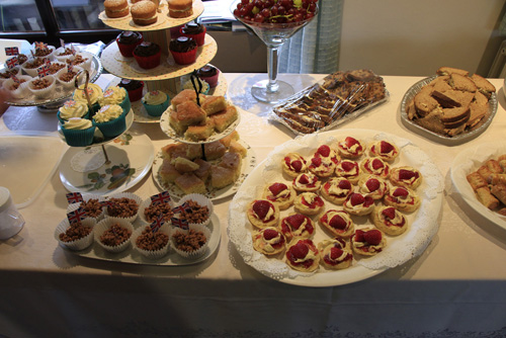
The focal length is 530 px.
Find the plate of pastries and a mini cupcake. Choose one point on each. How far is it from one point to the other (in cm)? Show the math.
Plate of pastries: at (337, 208), depth ~ 97.4 cm
Mini cupcake: at (113, 234), depth ~ 89.3 cm
Gap across the image ~ 39.3 cm
Depth gap = 97.4 - 89.3 = 8.1 cm
Total distance = sqrt(gap across the image**2 + depth gap**2) = sqrt(39.3**2 + 8.1**2) = 40.1 cm
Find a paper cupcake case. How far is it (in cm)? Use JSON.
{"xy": [78, 242], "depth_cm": 87.9}
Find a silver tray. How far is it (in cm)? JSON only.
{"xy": [58, 89], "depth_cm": 117.8}
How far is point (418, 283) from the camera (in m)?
0.888
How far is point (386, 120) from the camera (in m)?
1.191
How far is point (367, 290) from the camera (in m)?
0.900
